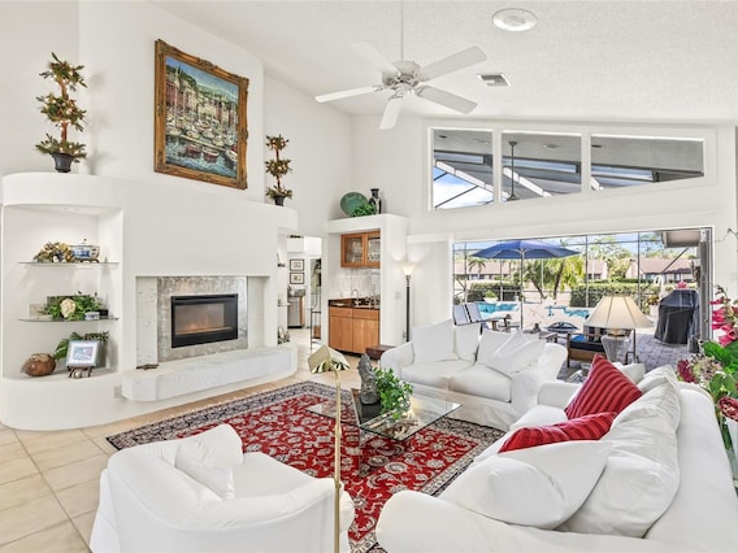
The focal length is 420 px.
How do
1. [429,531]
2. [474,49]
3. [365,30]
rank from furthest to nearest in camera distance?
[365,30]
[474,49]
[429,531]

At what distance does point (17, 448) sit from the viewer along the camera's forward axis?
10.8 feet

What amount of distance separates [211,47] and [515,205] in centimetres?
444

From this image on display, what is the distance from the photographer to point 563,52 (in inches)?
142

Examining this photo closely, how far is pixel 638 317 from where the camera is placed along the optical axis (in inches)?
120

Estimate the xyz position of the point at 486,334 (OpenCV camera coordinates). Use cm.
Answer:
(121, 60, 439)

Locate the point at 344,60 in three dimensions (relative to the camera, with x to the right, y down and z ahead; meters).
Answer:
(-0.29, -2.60, 5.07)

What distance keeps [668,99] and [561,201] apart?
5.44 feet

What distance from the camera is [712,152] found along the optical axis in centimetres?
448

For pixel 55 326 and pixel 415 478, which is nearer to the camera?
pixel 415 478

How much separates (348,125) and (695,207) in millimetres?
5319

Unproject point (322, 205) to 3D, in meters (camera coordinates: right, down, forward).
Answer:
(-0.79, -1.21, 7.21)

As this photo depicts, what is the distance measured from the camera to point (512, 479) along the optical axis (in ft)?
4.26

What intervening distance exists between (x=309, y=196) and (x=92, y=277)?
3.45 m

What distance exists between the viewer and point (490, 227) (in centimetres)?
608

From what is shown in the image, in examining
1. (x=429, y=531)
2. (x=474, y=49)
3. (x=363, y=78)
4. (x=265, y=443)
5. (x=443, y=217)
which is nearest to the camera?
(x=429, y=531)

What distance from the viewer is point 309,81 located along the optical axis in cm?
614

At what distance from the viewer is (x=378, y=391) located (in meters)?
3.27

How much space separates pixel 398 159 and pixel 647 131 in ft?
11.5

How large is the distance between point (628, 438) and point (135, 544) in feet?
5.81

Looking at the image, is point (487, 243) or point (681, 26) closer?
point (681, 26)

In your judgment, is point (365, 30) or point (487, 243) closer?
point (365, 30)

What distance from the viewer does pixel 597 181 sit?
5.30m
